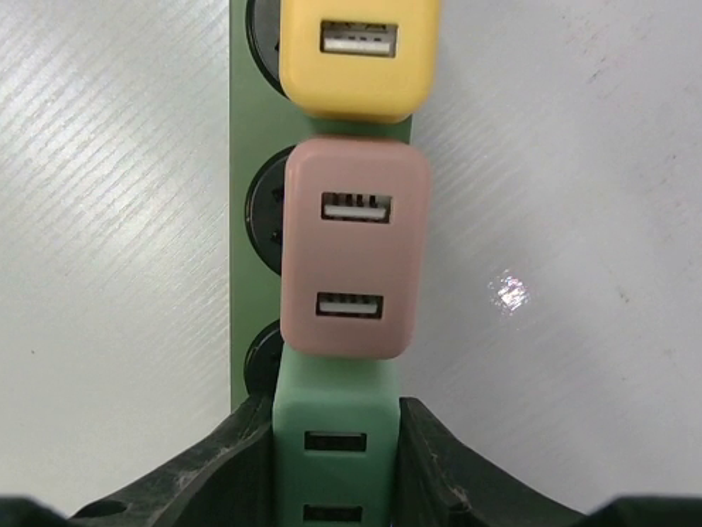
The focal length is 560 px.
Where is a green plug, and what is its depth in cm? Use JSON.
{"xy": [334, 489], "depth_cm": 11.7}
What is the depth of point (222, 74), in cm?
15.1
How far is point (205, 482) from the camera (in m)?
0.081
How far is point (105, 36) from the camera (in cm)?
14.8
